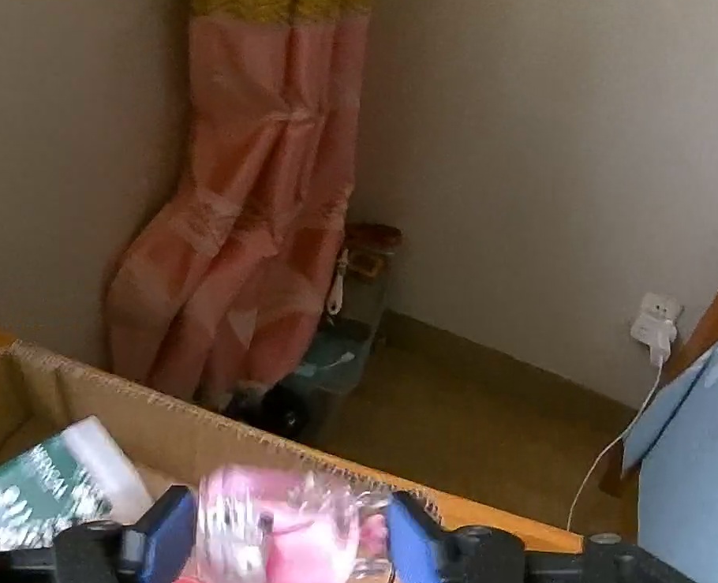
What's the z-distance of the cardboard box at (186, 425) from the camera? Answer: 0.276 m
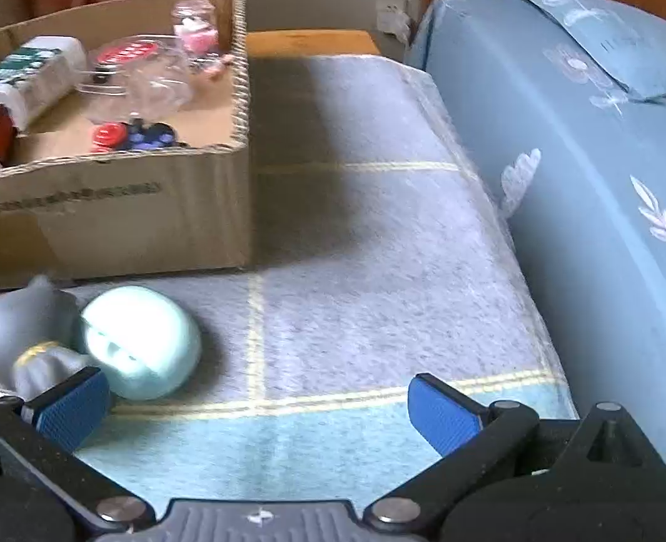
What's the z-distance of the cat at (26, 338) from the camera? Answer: 0.156 m
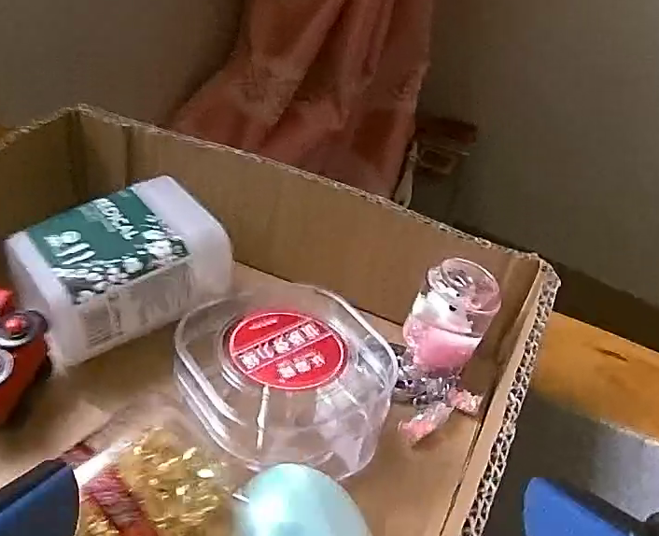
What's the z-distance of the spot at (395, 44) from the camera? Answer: 0.877 m
